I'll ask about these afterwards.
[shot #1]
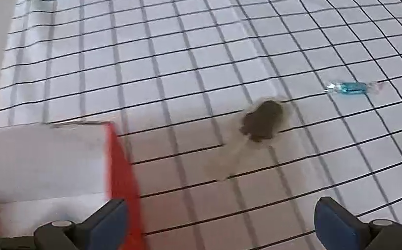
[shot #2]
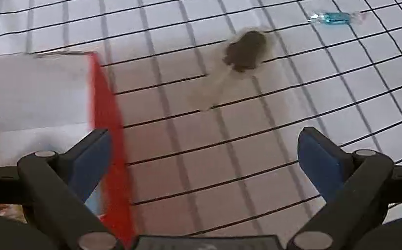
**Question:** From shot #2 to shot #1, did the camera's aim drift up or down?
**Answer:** Up

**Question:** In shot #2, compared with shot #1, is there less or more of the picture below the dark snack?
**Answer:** More

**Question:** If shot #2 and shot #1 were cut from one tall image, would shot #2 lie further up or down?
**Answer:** Down

